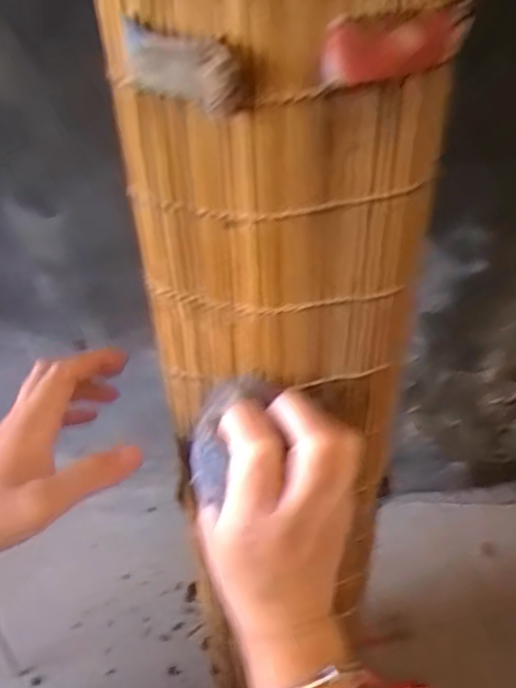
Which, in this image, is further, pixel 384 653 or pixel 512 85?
pixel 384 653

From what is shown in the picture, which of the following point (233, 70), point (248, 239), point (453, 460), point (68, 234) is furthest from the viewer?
point (453, 460)

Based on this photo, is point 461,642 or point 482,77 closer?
point 482,77

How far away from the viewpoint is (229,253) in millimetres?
275

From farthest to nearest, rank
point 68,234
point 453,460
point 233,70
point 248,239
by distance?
point 453,460, point 68,234, point 248,239, point 233,70

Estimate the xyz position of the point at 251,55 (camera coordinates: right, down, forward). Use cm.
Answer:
(-0.3, -10.3, 22.3)

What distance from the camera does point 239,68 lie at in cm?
21.6

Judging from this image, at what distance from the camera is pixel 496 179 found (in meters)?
0.41

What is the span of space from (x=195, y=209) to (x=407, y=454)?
572 mm

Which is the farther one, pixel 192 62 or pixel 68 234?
pixel 68 234

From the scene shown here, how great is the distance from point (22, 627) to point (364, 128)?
780 mm

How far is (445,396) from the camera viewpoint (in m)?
0.66

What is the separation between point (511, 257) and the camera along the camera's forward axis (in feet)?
1.62

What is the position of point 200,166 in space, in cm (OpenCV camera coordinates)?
(-2.3, -7.2, 25.0)

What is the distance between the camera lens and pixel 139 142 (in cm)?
25.2

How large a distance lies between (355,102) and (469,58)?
0.12 m

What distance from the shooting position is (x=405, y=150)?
257 millimetres

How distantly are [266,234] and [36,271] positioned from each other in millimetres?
311

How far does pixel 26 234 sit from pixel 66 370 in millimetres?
168

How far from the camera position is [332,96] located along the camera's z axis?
23.2cm

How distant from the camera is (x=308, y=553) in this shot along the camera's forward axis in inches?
11.95

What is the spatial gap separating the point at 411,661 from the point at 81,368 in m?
0.64

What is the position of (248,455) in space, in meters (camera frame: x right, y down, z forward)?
(-0.005, 0.052, 0.282)
